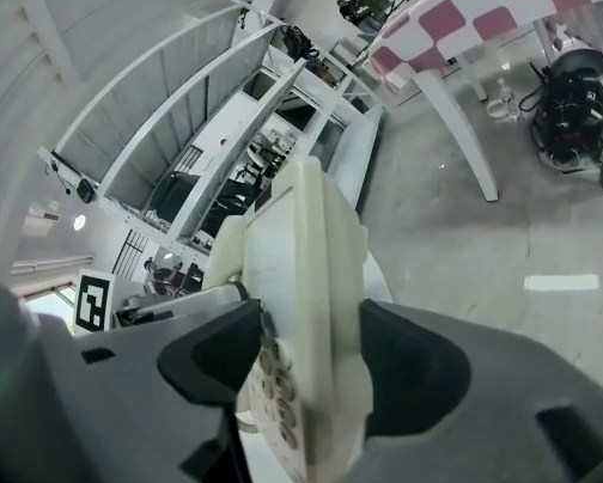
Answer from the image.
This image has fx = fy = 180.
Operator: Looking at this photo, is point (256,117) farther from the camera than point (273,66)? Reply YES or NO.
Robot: NO
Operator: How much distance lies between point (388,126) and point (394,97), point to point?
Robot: Around 0.59m
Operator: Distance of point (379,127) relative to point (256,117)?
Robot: Around 1.42m
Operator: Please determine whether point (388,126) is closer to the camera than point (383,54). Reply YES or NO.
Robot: NO
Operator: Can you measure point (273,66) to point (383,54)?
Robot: Around 1.99m
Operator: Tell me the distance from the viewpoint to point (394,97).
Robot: Around 1.57m
